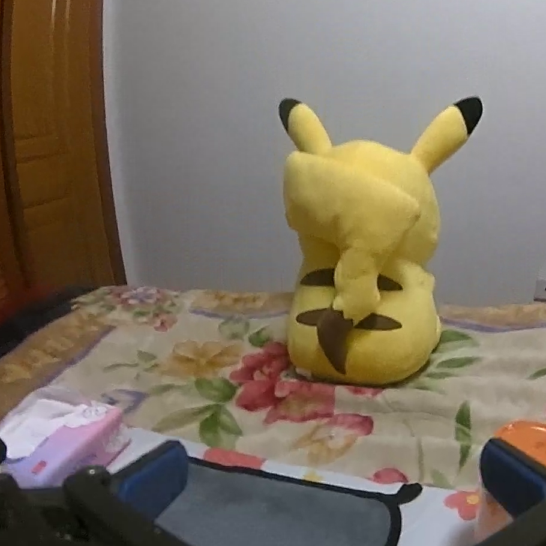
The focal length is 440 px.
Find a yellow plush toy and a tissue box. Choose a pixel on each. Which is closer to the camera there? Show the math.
Yellow plush toy: pixel (359, 201), depth ≈ 55.5 cm
Tissue box: pixel (62, 431), depth ≈ 43.3 cm
Comparison: 43.3 < 55.5
Answer: tissue box
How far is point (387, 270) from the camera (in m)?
0.641
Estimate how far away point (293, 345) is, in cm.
67.8
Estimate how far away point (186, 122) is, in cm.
158.0
